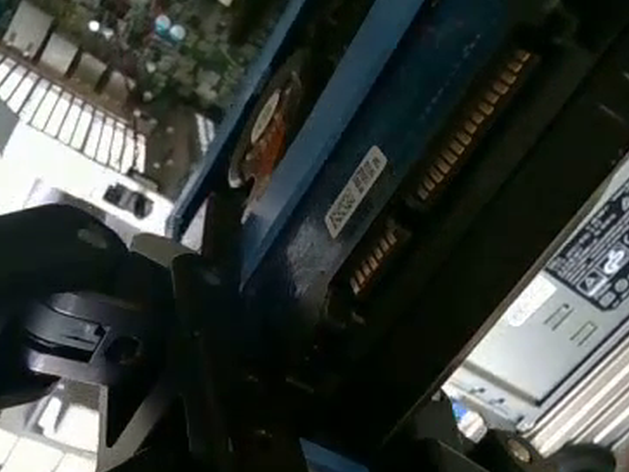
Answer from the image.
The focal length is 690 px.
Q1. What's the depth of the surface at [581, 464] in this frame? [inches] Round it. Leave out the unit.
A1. 25

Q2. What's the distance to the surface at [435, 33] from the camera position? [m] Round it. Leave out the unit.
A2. 0.12

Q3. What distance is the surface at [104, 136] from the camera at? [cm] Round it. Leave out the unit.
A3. 32

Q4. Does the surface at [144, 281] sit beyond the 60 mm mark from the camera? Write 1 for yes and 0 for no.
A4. 1

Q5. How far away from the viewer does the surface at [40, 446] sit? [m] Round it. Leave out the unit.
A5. 0.53

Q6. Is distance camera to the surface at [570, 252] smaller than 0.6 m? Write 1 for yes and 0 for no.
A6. 1

